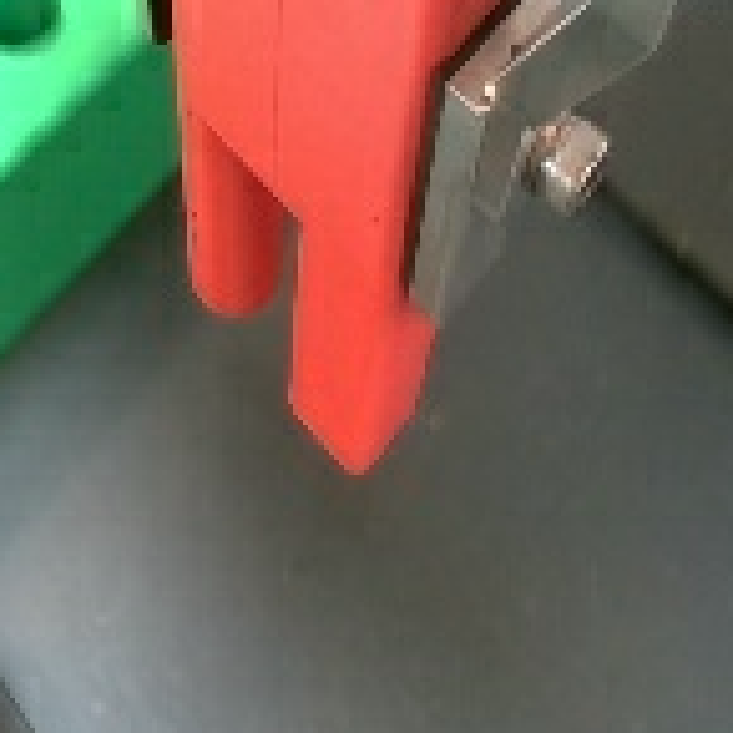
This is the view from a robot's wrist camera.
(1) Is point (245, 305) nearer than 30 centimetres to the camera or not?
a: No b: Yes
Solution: b
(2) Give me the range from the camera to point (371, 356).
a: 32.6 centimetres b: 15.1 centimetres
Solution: b
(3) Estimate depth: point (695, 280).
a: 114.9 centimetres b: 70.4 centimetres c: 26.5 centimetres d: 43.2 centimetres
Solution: c
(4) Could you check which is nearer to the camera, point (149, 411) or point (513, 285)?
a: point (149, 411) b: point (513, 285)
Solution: a
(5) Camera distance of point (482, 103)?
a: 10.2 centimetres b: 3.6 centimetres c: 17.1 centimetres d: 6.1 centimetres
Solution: a
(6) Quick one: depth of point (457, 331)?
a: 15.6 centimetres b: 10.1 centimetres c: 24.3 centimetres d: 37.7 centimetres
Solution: c
